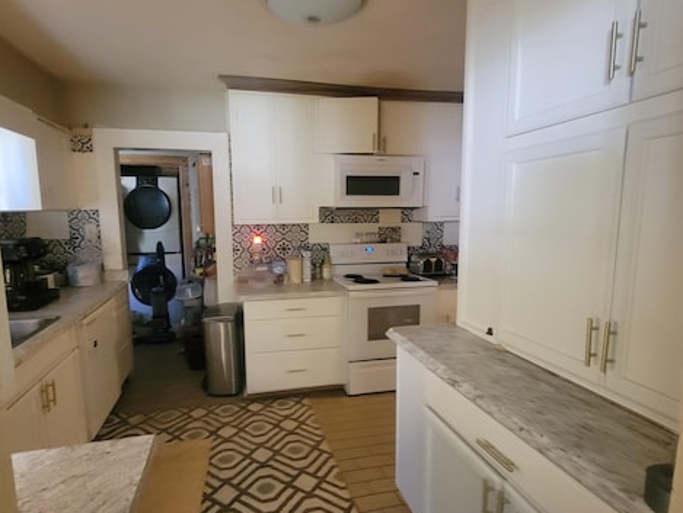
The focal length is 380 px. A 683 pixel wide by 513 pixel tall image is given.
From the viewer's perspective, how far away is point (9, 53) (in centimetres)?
219

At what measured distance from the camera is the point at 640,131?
969 millimetres

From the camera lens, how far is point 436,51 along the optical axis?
253 cm

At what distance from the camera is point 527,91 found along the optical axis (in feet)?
4.26

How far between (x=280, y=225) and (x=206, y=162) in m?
1.66

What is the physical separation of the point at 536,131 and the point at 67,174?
10.4 ft

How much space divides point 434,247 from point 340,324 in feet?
4.39

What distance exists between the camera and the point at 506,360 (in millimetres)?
1363

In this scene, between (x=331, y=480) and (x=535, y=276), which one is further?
(x=331, y=480)

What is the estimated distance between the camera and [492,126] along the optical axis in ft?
4.89

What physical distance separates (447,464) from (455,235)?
271cm

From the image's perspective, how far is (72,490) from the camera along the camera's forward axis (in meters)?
0.74

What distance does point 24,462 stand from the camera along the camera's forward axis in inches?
32.8

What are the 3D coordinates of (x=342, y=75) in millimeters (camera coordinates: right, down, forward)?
(-3, -1368, 2891)

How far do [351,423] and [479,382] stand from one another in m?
1.68

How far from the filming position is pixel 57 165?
2595 millimetres

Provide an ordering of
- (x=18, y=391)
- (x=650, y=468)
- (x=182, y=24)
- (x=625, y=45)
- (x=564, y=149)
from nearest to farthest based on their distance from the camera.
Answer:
(x=650, y=468) < (x=625, y=45) < (x=564, y=149) < (x=18, y=391) < (x=182, y=24)

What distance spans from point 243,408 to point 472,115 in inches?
96.9

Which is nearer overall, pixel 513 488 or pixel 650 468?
pixel 650 468

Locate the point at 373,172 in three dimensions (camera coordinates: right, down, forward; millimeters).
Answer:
(251, -692, 3177)

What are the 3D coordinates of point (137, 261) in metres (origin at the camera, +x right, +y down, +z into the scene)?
(-2.70, 0.07, 4.81)

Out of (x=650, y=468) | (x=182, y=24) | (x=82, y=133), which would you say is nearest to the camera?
(x=650, y=468)
